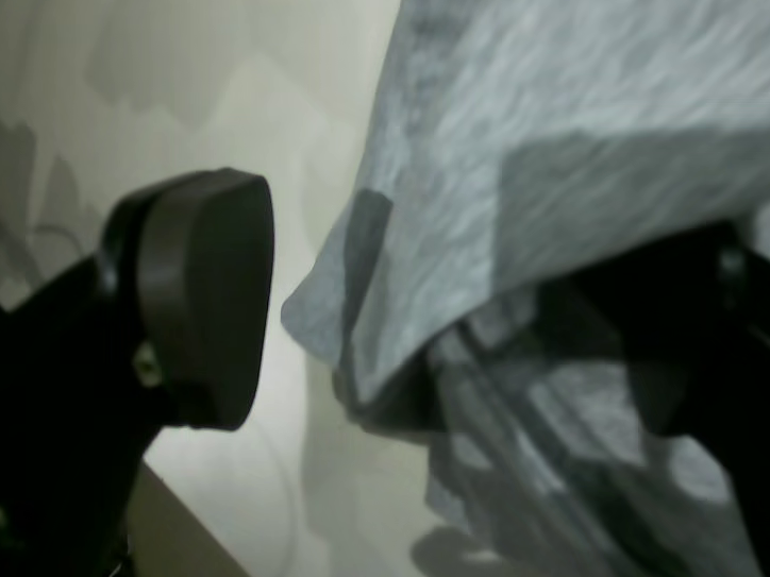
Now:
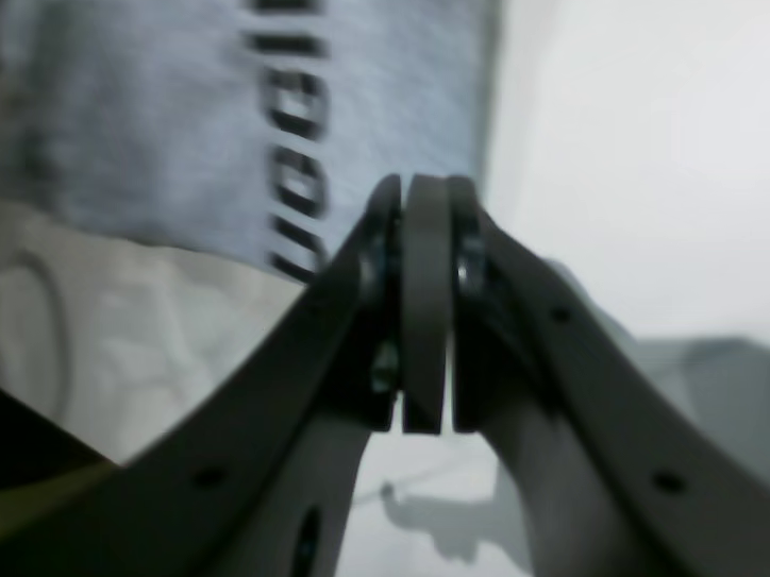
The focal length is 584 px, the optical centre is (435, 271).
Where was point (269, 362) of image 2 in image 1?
on the gripper
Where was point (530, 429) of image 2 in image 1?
on the gripper
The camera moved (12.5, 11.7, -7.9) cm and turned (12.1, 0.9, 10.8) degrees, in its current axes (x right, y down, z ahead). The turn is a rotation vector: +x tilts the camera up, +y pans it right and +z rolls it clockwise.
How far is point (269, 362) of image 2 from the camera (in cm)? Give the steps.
Match in image 1: it moves with the camera, so can't triangulate
Depth ~ 7.4 cm
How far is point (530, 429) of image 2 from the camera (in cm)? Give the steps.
Match in image 1: it moves with the camera, so can't triangulate
Depth ~ 7.7 cm
